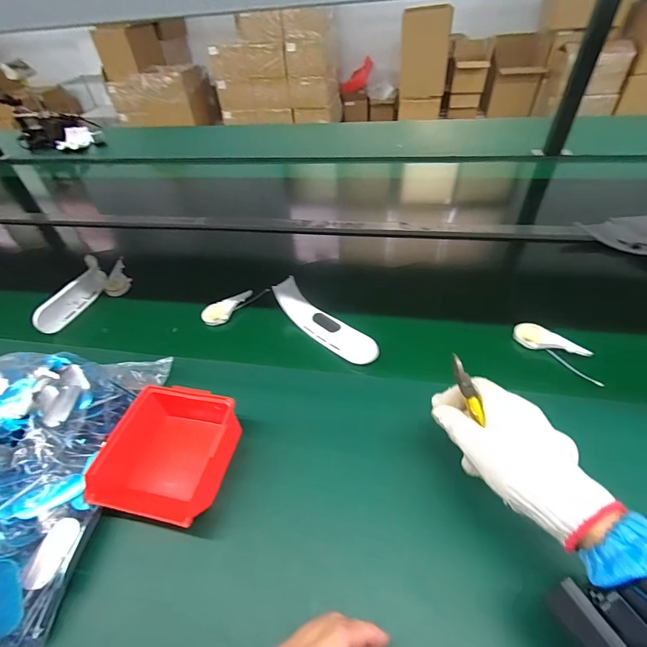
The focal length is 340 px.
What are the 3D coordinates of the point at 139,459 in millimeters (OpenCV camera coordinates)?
(-219, 162, 410)

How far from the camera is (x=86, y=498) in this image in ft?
1.188

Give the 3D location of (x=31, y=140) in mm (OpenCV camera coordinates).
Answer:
(-1138, -714, 1343)

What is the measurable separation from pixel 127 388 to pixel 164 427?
0.075 m

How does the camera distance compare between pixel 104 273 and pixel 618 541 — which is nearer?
pixel 618 541

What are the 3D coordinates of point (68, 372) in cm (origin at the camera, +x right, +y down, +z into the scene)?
(-33.6, 6.5, 45.4)

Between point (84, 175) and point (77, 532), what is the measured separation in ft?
5.205

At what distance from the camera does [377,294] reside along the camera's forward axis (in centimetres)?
103.1

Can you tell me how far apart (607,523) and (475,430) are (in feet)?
0.354

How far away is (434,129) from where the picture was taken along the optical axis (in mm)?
2271

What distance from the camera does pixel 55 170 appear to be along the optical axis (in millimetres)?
1493

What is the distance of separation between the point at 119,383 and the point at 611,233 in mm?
940

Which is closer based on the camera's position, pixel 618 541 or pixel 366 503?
pixel 618 541

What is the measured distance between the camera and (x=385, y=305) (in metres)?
1.038

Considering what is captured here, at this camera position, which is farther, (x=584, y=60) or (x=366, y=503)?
(x=584, y=60)

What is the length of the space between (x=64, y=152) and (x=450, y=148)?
7.196 feet

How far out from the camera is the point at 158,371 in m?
0.500

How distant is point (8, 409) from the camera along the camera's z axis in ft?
1.374

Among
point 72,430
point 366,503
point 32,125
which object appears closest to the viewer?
point 72,430

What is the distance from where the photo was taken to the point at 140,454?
41.1cm

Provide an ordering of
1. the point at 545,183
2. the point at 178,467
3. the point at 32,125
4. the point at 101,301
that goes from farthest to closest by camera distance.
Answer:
1. the point at 32,125
2. the point at 545,183
3. the point at 101,301
4. the point at 178,467

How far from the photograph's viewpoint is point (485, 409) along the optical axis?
1.070 feet

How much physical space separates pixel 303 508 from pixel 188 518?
209mm
